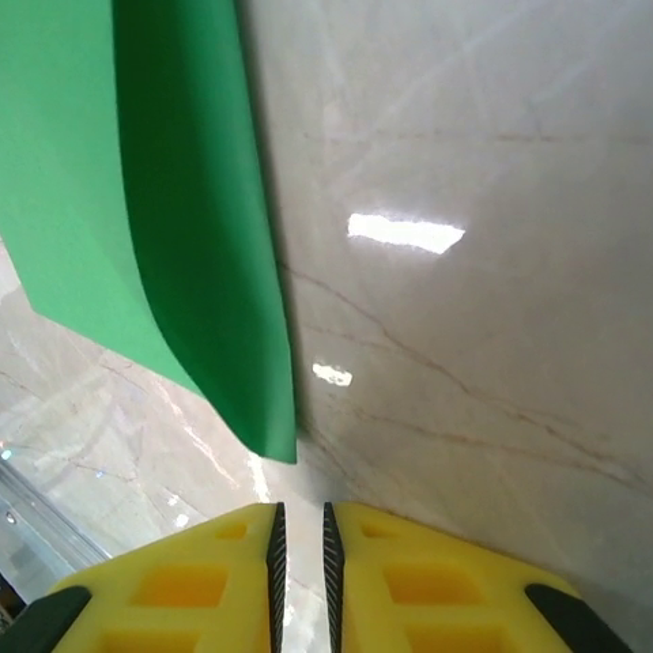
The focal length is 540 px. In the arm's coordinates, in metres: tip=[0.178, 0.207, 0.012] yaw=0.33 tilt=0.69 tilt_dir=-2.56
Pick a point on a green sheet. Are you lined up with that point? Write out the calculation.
Green sheet: pixel (101, 112)
Going straight down, the gripper lands at: (324, 507)
Offset right in the image: about -0.037 m
Offset up in the image: about 0.065 m
Image right, in the arm's axes = (cos(yaw), sin(yaw)) = (cos(0.33), sin(0.33)) = (0.946, 0.324)
Image up, in the arm's axes = (-sin(yaw), cos(yaw)) = (-0.324, 0.946)
Move = offset right * image right + offset up * image up = -0.037 * (0.946, 0.324) + 0.065 * (-0.324, 0.946) = (-0.056, 0.050) m
New position = tip + move = (0.178, 0.207) + (-0.056, 0.050) = (0.122, 0.257) m
Distance to move = sqrt((-0.056)^2 + 0.050^2) = 0.075 m
Lined up (within 0.02 m)? 0.075 >= 0.02, so no
